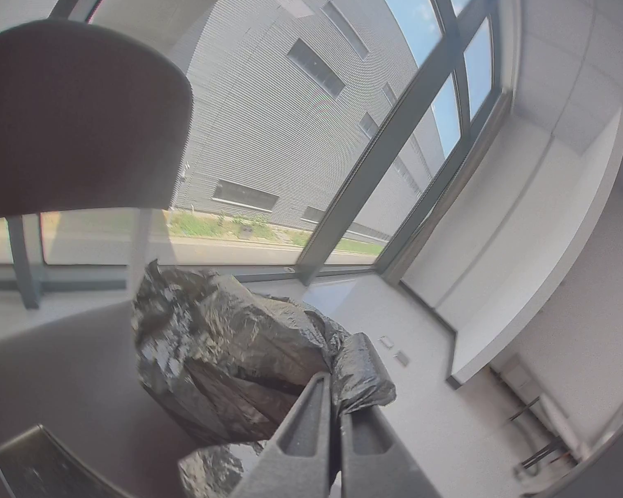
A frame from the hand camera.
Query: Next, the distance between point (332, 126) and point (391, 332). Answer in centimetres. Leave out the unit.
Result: 150.5
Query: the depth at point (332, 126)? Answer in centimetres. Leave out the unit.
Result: 101.0
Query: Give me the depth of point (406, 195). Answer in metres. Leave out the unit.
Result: 2.086
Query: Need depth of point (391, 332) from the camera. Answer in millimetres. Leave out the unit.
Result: 1550
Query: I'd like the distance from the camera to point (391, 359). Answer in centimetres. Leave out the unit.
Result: 125.5
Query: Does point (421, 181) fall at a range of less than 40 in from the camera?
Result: no
